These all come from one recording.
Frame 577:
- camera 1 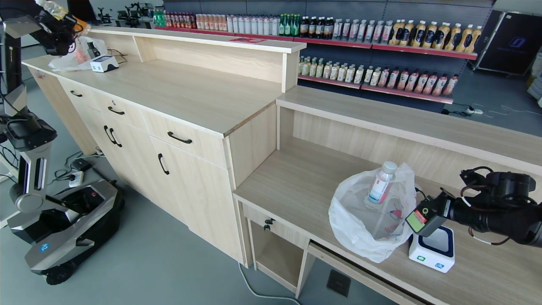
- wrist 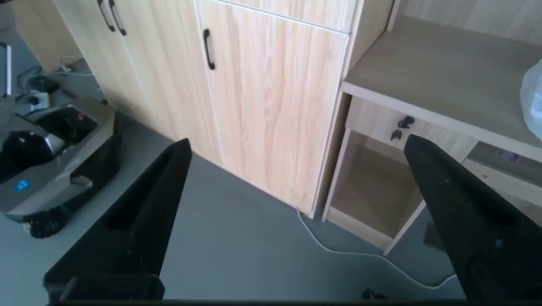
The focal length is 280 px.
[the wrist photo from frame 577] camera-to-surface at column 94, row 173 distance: 100.8 centimeters
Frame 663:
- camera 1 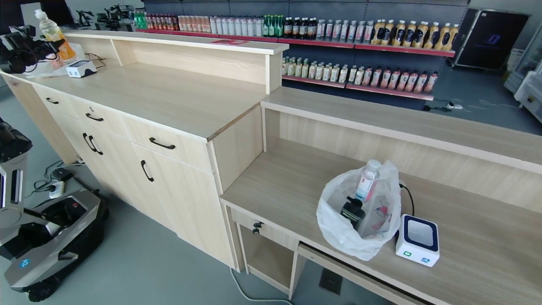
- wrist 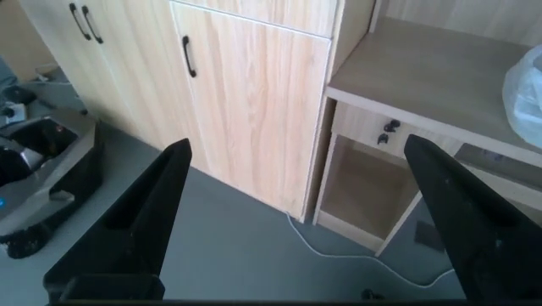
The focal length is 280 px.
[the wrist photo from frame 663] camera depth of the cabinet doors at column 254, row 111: 73.3 centimeters
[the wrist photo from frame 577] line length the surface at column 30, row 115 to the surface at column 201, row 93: 72.5 centimeters
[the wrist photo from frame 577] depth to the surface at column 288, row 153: 83.6 centimeters
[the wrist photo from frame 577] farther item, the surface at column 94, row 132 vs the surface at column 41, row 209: The surface at column 94, row 132
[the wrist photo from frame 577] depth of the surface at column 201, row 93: 87.8 centimeters
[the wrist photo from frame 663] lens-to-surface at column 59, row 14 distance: 87.1 centimeters
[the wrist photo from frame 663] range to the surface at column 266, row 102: 69.6 centimeters
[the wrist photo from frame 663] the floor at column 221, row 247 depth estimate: 95.9 centimeters
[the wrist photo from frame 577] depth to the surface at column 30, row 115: 106.5 centimeters
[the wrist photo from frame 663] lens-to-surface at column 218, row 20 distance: 60.8 centimeters
